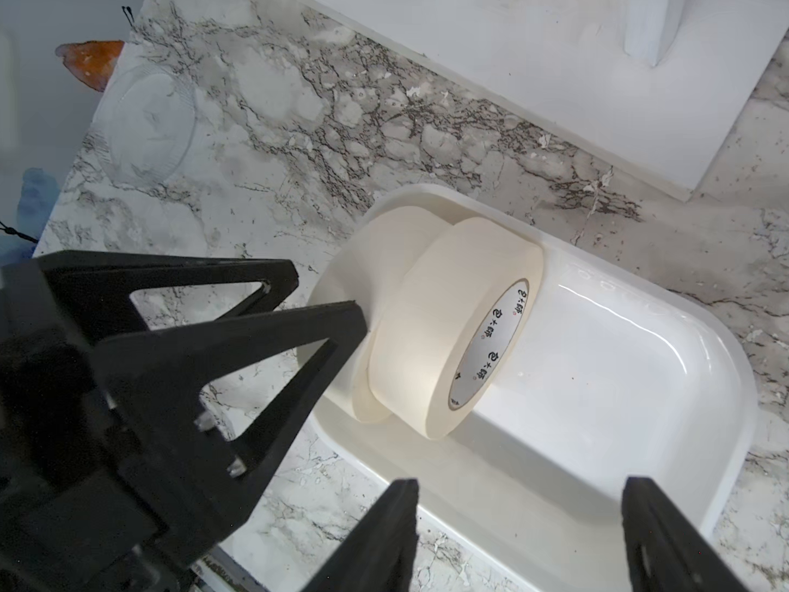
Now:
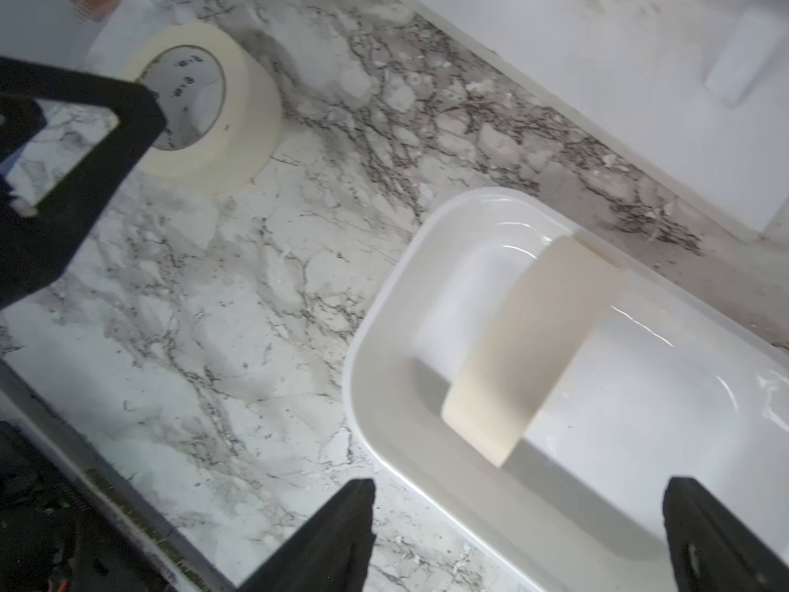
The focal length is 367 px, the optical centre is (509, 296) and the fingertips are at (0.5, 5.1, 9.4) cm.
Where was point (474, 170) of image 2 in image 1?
[420, 171]
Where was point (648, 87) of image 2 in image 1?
[569, 64]
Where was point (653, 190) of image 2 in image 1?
[589, 164]
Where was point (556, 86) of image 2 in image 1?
[482, 78]
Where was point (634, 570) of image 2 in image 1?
[590, 533]
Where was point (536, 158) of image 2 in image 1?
[475, 150]
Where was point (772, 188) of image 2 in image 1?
[701, 143]
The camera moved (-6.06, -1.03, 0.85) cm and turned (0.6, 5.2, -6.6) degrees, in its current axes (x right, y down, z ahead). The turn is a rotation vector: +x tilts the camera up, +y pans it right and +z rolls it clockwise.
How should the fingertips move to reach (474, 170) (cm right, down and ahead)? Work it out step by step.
Same point in image 1: (420, 171)
Lens distortion: small
Corrected for the turn = (420, 171) rotated by (-0.6, -5.2, 6.6) degrees = (400, 161)
Disparity in x = 400 - 474 = -74 px
Pixels from centre = 400 - 509 = -109 px
Depth = (focal length * move right - pixels from centre * move ahead) / disparity = (367 * (-6.06) - (-109) * 0.85) / (-74) = (-2224.02 - (-92.65)) / (-74) = -2131.37 / (-74) = 28.8 cm
Right of the camera ~ -2.8 cm
Down from the camera ~ -9.2 cm
From the fingertips = (right, down, depth) - fingertips = (-2.8, -9.2, 28.8) - (0.5, 5.1, 9.4) = (-3.3, -14.3, 19.4) cm
If I closed now, would that point be between the fingertips? no
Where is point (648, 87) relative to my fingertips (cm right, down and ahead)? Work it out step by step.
Same point in image 1: (569, 64)
Lens distortion: small
Corrected for the turn = (569, 64) rotated by (-0.6, -5.2, 6.6) degrees = (560, 79)
Disparity in x = 560 - 648 = -88 px
Pixels from centre = 560 - 509 = 51 px
Depth = (focal length * move right - pixels from centre * move ahead) / disparity = (367 * (-6.06) - 51 * 0.85) / (-88) = (-2224.02 - 43.35) / (-88) = -2267.37 / (-88) = 25.8 cm
Right of the camera ~ 9.7 cm
Down from the camera ~ -13.7 cm
From the fingertips = (right, down, depth) - fingertips = (9.7, -13.7, 25.8) - (0.5, 5.1, 9.4) = (9.2, -18.8, 16.4) cm
If I closed now, would that point be between the fingertips? no
